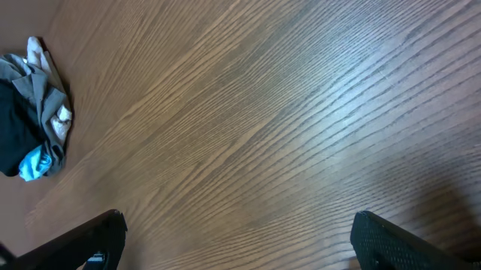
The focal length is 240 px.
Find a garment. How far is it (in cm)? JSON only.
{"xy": [35, 164], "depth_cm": 57.8}
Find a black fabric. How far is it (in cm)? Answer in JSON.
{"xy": [20, 135], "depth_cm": 53.7}
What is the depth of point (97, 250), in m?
0.077
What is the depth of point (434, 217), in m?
0.228
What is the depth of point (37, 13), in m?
0.605
